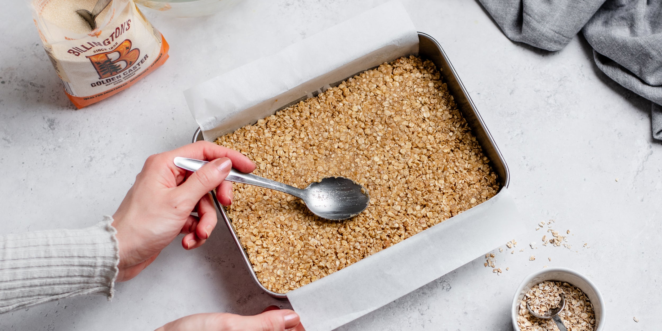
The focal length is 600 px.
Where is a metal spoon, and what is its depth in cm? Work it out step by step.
Position in the image: (313, 195)
Endpoints: (174, 161), (367, 206)
Apparent size = √((367 − 174)² + (206 − 161)²) = 198 px
Real size ≈ 19.3 cm
Depth = focal length × real size ÷ apparent size = 600 × 19.3 ÷ 198 = 58.5 cm
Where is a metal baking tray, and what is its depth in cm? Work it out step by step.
Position in the image: (460, 101)
Endpoints: (232, 236), (470, 98)
Apparent size = √((470 − 232)² + (236 − 98)²) = 275 px
Real size ≈ 27.6 cm
Depth = focal length × real size ÷ apparent size = 600 × 27.6 ÷ 275 = 60.2 cm
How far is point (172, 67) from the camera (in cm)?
66.5
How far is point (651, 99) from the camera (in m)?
0.637
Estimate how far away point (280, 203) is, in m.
0.593
